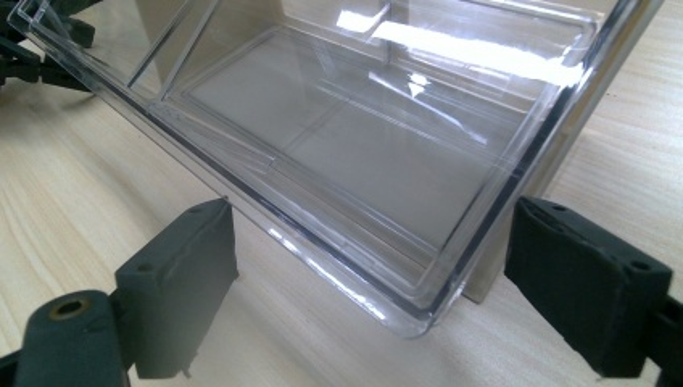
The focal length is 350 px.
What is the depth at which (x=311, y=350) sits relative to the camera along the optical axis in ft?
0.501

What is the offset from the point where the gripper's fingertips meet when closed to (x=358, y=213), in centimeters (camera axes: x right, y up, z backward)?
(0.1, -0.5, -8.0)

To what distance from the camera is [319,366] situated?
0.148 meters

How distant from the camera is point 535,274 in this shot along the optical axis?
3.36 inches

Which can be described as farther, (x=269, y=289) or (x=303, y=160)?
(x=303, y=160)

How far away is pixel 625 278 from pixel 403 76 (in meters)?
0.219

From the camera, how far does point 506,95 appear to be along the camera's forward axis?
0.232 metres

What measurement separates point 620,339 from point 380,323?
101 millimetres

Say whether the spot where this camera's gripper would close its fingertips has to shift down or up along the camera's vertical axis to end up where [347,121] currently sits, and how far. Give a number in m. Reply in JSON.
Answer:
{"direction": "up", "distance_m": 0.055}

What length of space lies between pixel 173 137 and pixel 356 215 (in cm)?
10.1

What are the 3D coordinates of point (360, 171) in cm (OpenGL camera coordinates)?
(1.1, 1.3, -20.9)

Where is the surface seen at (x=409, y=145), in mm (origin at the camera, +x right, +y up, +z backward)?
(43, 29, -217)

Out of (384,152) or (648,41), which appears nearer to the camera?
(384,152)

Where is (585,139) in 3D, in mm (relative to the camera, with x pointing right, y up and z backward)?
(143, 31, -203)

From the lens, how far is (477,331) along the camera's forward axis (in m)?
0.149

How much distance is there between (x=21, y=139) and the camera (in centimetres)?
27.3

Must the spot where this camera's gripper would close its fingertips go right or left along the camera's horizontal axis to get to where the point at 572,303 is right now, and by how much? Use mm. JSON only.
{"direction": "right", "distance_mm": 41}

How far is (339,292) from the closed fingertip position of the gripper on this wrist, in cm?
6.9

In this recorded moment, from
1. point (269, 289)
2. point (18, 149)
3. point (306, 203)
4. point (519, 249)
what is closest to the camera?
point (519, 249)

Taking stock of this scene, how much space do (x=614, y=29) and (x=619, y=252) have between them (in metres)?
0.049

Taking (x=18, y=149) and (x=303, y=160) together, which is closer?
(x=303, y=160)

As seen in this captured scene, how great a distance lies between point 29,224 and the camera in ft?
0.714

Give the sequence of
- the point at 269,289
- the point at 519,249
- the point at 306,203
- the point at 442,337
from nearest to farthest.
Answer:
the point at 519,249 → the point at 442,337 → the point at 269,289 → the point at 306,203

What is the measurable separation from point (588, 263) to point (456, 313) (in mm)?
93

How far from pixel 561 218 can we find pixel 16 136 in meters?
0.368

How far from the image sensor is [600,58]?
3.08 inches

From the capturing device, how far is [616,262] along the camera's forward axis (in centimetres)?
6.5
